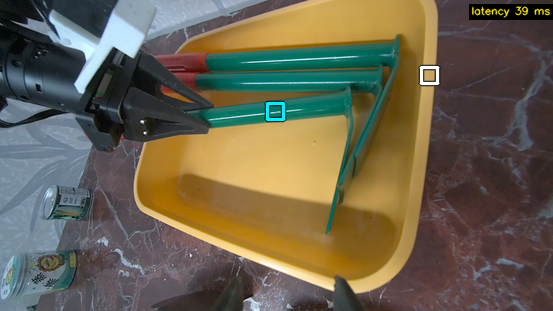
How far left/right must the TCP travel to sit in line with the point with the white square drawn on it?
0.100 metres to the right

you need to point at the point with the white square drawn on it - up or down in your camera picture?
Up

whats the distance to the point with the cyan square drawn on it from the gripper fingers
0.170 metres

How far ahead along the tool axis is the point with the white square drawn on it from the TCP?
0.098 metres

